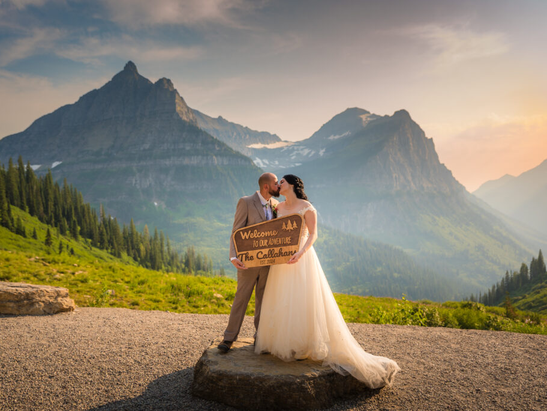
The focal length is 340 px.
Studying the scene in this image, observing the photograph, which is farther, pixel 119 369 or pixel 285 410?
pixel 119 369

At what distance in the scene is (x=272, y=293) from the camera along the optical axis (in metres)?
7.55

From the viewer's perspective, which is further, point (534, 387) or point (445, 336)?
point (445, 336)

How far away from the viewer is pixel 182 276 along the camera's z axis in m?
21.8

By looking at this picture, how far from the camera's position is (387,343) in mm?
11447

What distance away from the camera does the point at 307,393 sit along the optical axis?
21.6 feet

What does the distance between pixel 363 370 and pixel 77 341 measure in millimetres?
8523

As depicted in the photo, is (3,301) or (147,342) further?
(3,301)

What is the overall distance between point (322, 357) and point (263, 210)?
11.2 feet

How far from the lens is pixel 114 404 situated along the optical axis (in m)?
6.79

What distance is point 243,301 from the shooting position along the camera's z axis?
26.0 feet

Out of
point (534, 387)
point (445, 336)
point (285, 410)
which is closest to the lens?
point (285, 410)

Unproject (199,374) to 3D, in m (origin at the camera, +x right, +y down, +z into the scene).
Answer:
(-1.57, 3.60, 7.25)

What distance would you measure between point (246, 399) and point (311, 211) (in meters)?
3.98

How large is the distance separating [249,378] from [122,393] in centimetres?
286

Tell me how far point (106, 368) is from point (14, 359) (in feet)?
8.80

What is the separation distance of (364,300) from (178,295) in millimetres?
12026

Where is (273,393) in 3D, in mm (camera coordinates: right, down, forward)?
(7, 3621, 6550)

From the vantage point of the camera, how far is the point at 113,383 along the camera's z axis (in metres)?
7.69

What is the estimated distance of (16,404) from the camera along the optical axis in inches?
268

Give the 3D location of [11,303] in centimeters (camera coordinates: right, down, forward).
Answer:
(-998, 373, 1302)

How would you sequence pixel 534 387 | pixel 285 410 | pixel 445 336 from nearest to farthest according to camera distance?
pixel 285 410, pixel 534 387, pixel 445 336

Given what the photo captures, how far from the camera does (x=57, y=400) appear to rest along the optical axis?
22.8 feet
